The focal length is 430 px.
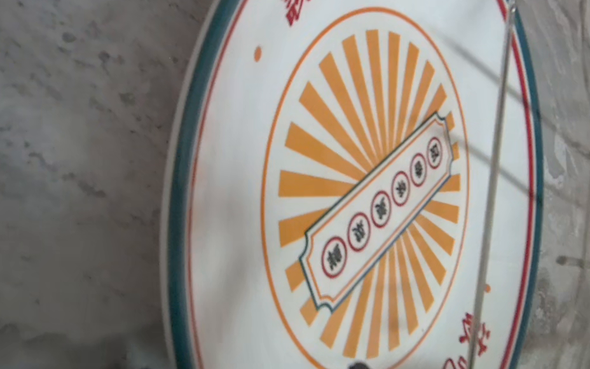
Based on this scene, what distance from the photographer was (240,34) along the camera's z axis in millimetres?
106

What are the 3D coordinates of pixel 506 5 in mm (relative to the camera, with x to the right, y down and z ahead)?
(101, -82, 212)

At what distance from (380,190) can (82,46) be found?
0.381 feet

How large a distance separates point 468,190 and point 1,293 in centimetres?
19.6

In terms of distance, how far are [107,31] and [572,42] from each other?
34.5cm

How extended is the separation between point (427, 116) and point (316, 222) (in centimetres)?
7.4

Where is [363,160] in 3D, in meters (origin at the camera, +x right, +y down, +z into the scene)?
(0.024, -0.009, 0.159)

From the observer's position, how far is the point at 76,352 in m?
0.095

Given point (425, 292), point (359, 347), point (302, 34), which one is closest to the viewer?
point (302, 34)

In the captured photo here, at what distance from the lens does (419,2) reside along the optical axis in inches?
6.67

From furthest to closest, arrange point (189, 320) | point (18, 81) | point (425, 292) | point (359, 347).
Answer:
1. point (425, 292)
2. point (359, 347)
3. point (189, 320)
4. point (18, 81)

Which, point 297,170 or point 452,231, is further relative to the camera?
point 452,231

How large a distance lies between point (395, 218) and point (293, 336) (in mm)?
63

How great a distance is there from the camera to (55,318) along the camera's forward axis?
3.58 inches

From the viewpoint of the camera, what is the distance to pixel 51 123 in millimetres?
86

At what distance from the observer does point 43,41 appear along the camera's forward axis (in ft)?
0.274

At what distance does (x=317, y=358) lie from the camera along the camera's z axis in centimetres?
15.0

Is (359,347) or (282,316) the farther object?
(359,347)

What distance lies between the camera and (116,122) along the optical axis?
0.096 m

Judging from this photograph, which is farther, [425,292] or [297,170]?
[425,292]

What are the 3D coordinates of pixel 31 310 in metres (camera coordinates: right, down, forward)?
(-0.056, 0.025, 0.087)

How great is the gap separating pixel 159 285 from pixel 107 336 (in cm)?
1.6

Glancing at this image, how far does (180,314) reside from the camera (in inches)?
3.94
